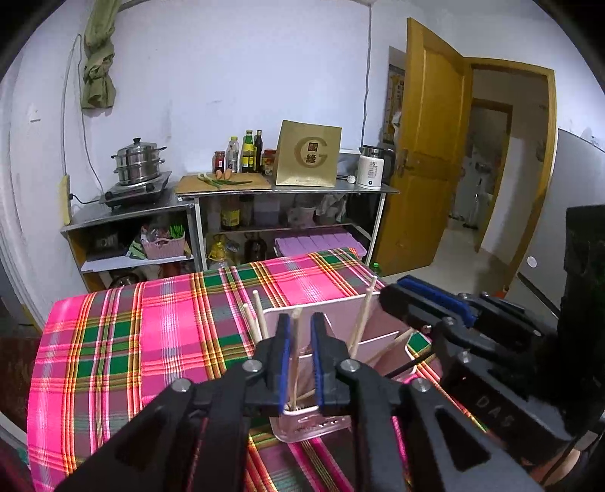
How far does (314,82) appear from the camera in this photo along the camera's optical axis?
3.818 ft

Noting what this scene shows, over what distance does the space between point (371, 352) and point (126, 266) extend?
3.816 ft

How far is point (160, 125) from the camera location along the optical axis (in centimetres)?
100.8

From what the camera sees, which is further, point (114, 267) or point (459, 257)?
point (459, 257)

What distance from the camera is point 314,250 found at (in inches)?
53.64

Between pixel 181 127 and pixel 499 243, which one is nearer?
pixel 181 127

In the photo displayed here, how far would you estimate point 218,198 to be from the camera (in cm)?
123.2

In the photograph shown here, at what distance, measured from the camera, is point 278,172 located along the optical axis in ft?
3.371

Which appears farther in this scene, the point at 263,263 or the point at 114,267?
the point at 114,267

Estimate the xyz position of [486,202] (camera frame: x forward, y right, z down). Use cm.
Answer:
(290.6, 317.6, -97.3)

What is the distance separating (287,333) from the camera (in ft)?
0.337

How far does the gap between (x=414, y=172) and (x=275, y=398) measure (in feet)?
5.235

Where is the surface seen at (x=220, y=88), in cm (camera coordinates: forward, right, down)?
(102.2, -45.7, -99.5)

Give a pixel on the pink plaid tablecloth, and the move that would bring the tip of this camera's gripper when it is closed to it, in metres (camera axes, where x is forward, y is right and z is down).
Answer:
(151,340), offset (0.179, -0.241, 0.097)

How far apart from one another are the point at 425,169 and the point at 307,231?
3.112 ft

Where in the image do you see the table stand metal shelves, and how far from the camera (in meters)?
(288,189), 1.030 meters

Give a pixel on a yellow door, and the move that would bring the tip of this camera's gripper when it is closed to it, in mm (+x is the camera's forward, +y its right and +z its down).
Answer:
(427, 151), offset (1151, 872, -771)

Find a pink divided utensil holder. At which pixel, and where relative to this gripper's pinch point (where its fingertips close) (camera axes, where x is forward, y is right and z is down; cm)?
(313, 425), offset (7.5, 1.6, 14.5)

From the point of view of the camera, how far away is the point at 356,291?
46.9 centimetres

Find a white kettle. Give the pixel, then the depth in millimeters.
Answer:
[372,170], 1134 millimeters

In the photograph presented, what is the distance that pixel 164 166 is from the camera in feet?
3.758

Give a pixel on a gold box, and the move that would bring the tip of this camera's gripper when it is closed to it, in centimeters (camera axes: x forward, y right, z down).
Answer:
(308, 156), offset (86.5, 4.3, -51.2)

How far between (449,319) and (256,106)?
1.458 metres
